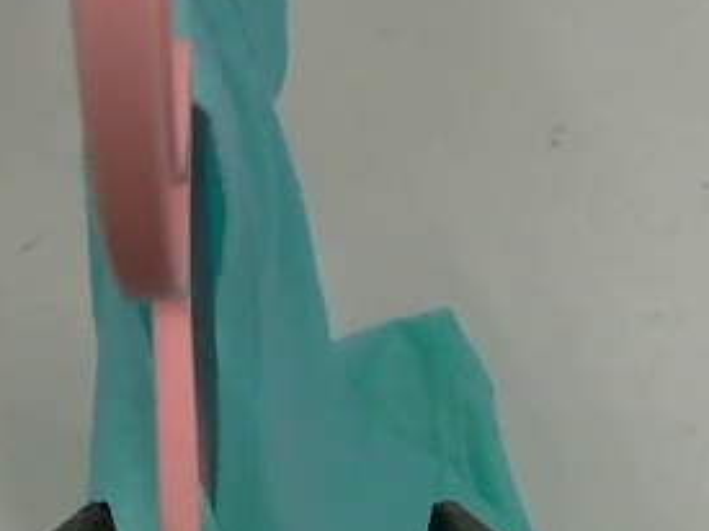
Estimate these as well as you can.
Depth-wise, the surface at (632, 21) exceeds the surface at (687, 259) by ten centimetres.
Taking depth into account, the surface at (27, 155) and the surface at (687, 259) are forty-three centimetres apart.
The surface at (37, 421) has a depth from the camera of fifty-seven centimetres.
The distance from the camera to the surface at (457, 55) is seventy-two centimetres.
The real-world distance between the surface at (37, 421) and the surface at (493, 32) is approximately forty-one centimetres.
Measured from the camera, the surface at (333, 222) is sixty-five centimetres away.
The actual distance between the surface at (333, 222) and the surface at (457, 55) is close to sixteen centimetres.
